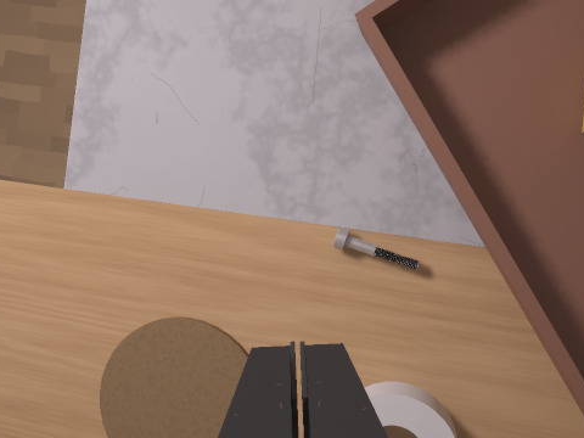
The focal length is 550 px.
- camera range to the spot at pixel (230, 5): 12.0 inches
- the bolt @ (370, 248) depth from viewpoint: 11.2 inches
- distance from camera to the coaster @ (170, 381): 12.5 inches
- the spot at pixel (231, 276) depth from viewpoint: 12.2 inches
- the spot at pixel (357, 287) depth value: 11.6 inches
- the spot at pixel (212, 363) behind the spot at pixel (579, 343) (depth): 1.7 inches
- range to the spot at pixel (72, 101): 47.2 inches
- measured depth of the spot at pixel (487, 338): 11.0 inches
